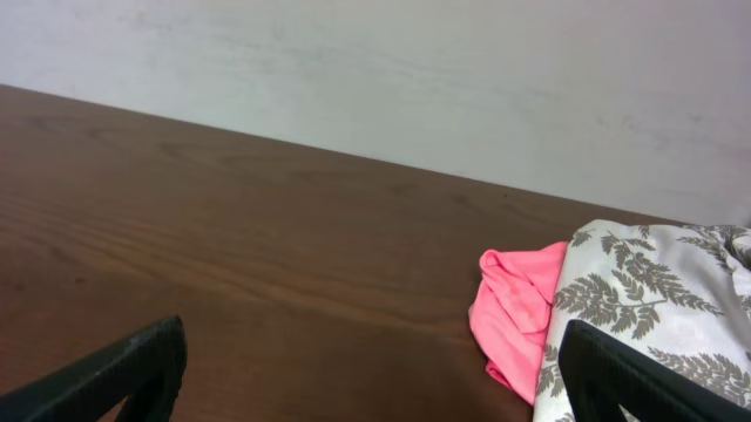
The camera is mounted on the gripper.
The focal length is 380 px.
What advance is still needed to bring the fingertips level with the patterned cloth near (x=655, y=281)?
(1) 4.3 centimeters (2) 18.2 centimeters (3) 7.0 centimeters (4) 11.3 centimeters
(2) 18.2 centimeters
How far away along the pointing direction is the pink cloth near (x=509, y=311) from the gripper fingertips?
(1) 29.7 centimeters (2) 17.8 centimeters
(2) 17.8 centimeters
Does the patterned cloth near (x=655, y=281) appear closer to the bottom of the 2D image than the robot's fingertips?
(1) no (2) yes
(1) no
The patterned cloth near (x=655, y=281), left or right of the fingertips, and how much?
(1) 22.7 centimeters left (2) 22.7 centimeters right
(2) 22.7 centimeters right
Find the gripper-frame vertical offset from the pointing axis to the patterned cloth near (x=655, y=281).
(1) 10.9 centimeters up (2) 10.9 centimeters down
(2) 10.9 centimeters down
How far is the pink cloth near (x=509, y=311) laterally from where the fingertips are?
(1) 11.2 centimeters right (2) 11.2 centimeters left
(1) 11.2 centimeters right
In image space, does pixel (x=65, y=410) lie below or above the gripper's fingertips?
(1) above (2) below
(2) below
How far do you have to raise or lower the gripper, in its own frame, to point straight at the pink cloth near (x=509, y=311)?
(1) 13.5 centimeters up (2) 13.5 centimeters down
(2) 13.5 centimeters down
